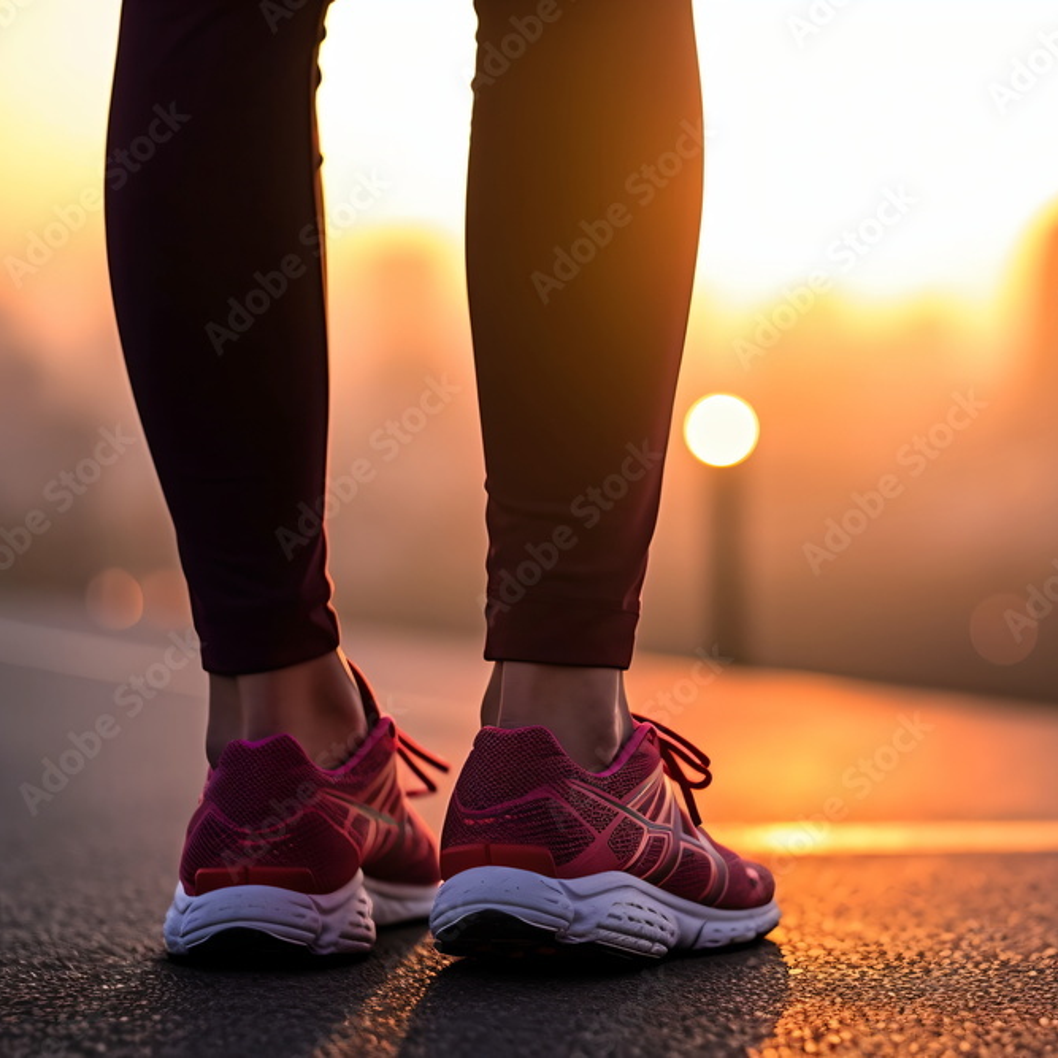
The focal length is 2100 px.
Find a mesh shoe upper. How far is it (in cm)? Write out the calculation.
Position in the image: (590, 819)
Edge pixels: (457, 784), (768, 873)
Span in pixels = sqrt((768 - 457)^2 + (873 - 784)^2) = 323 px
True span: about 17.1 cm
Depth = focal length * true span / span in pixels = 2100 * 17.1 / 323 = 111.2 cm
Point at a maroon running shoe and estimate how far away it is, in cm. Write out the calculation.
Position in the image: (589, 852)
Edge pixels: (443, 833), (773, 881)
Span in pixels = sqrt((773 - 443)^2 + (881 - 833)^2) = 333 px
True span: about 17.6 cm
Depth = focal length * true span / span in pixels = 2100 * 17.6 / 333 = 111.0 cm
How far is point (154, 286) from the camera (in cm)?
108.8
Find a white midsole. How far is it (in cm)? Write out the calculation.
Position in the image: (598, 911)
Edge pixels: (440, 895), (773, 927)
Span in pixels = sqrt((773 - 440)^2 + (927 - 895)^2) = 335 px
True span: about 17.5 cm
Depth = focal length * true span / span in pixels = 2100 * 17.5 / 335 = 109.7 cm
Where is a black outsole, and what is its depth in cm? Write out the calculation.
Position in the image: (527, 944)
Edge pixels: (437, 933), (657, 962)
Span in pixels = sqrt((657 - 437)^2 + (962 - 933)^2) = 222 px
True span: about 11.4 cm
Depth = focal length * true span / span in pixels = 2100 * 11.4 / 222 = 107.8 cm
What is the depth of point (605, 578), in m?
1.107
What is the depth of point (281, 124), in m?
1.108
